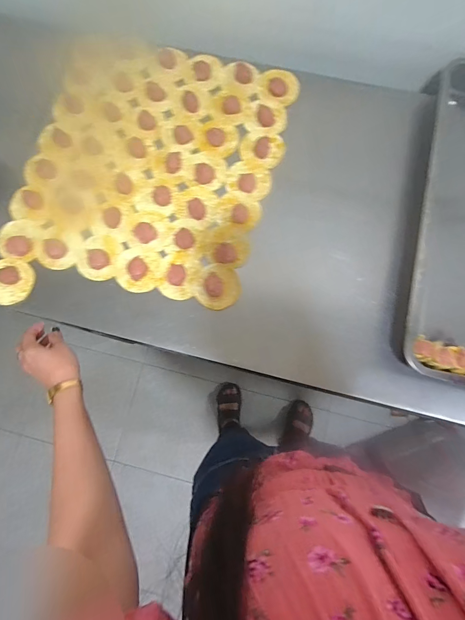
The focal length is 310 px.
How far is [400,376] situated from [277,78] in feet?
1.985

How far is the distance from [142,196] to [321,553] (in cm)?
57.1

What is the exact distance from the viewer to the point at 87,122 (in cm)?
59.9

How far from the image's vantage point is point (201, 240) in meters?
0.565

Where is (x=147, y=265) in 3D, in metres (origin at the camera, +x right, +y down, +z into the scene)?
(-0.150, -0.078, 0.548)

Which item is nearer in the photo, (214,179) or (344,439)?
(214,179)

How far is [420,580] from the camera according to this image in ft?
0.608

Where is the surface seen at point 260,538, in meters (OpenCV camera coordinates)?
(0.018, 0.149, 0.203)

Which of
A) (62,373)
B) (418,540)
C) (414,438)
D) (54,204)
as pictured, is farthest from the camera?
(414,438)

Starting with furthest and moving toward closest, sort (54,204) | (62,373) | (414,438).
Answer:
1. (414,438)
2. (54,204)
3. (62,373)

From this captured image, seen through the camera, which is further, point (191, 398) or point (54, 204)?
point (191, 398)

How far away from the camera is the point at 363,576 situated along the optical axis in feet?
0.566

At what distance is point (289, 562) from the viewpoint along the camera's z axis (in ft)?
0.593

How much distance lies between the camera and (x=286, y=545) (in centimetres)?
19.0

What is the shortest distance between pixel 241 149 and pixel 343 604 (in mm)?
635

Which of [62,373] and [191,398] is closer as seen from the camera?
[62,373]

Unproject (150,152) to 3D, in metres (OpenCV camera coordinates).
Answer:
(-0.156, -0.298, 0.590)

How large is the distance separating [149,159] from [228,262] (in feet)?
0.835

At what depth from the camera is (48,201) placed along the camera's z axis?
1.863 feet

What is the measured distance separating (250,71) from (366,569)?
30.13 inches

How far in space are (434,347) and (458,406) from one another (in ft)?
0.366

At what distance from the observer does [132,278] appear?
0.539 metres

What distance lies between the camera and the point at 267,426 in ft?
4.098
